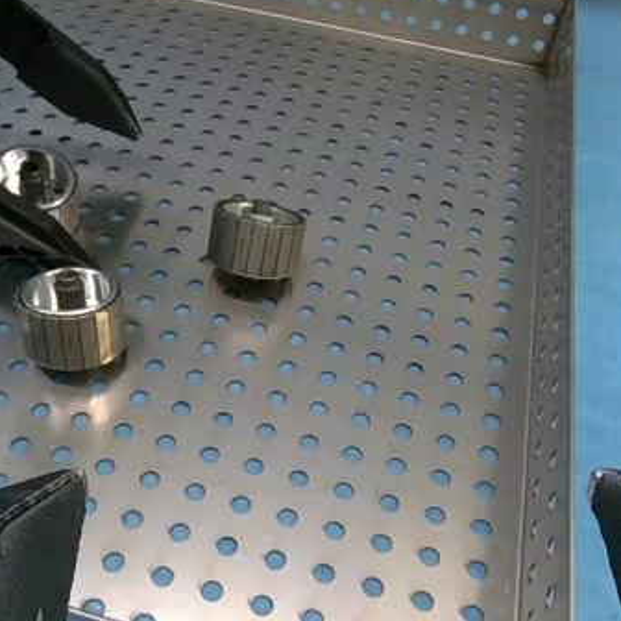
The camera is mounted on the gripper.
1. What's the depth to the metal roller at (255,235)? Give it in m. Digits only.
0.252
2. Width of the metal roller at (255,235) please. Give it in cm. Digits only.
3.3
